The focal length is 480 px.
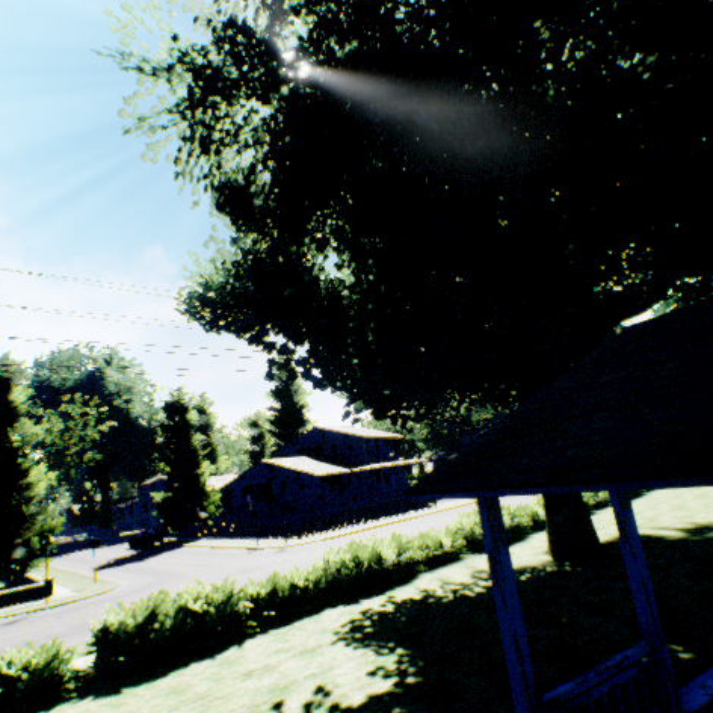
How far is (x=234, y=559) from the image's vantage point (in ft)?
92.2

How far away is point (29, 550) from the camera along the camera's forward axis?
100ft

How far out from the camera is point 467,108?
46.2 feet

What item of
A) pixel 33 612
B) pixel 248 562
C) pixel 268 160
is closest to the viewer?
pixel 268 160

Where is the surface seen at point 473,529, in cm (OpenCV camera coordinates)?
(516, 768, 2102)

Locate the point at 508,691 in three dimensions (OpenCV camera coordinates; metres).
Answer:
(2.54, 5.62, 7.86)

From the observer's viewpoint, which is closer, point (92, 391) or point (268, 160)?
point (268, 160)

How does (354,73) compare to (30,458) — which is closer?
(354,73)

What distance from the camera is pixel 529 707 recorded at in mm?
4944

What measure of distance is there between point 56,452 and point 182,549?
4901 centimetres

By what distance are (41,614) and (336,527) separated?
66.4 feet

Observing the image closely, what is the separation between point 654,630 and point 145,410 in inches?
3150

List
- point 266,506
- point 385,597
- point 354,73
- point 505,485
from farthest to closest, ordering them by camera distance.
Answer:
point 266,506
point 385,597
point 354,73
point 505,485

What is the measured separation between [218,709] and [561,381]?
28.0ft

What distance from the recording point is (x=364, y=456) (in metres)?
55.2

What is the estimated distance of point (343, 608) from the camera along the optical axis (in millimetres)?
14367

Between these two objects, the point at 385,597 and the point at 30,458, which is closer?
the point at 385,597

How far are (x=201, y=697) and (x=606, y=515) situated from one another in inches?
873

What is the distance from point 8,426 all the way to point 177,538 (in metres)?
23.4

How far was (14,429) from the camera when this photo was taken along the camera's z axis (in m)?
33.5

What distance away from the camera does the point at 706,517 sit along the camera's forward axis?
67.0ft

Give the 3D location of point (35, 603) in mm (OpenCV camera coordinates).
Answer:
(-15356, 11863, 22418)

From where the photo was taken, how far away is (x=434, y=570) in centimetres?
1776
